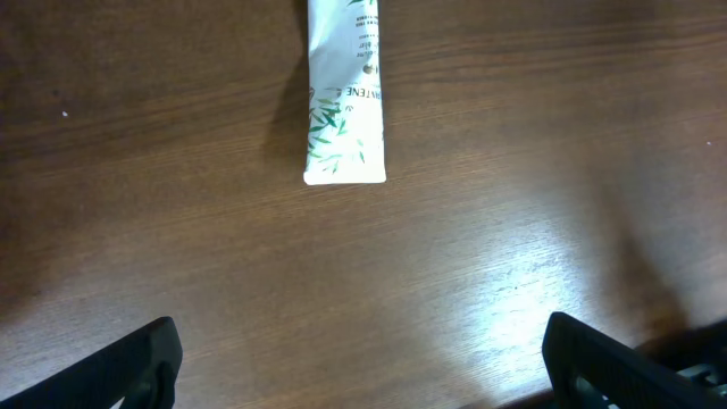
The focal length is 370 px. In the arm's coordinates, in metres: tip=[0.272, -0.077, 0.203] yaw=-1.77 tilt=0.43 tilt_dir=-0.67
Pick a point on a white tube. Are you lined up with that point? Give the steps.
White tube: pixel (344, 109)
Going straight down, the gripper lands at: (311, 226)
Error right in the image ≈ 0.021 m
Error up in the image ≈ 0.088 m
Image right, in the arm's axes = (cos(yaw), sin(yaw)) = (cos(-1.77), sin(-1.77)) = (-0.198, -0.980)
Image up, in the arm's axes = (-sin(yaw), cos(yaw)) = (0.980, -0.198)
Move = error right * image right + error up * image up = 0.021 * (-0.198, -0.980) + 0.088 * (0.980, -0.198) = (0.082, -0.038) m
Target = tip + move = (0.272, -0.077) + (0.082, -0.038) = (0.354, -0.115) m
Length of the move = sqrt(0.082^2 + (-0.038)^2) = 0.090 m
Lined up (within 0.02 m)? 0.090 >= 0.02, so no
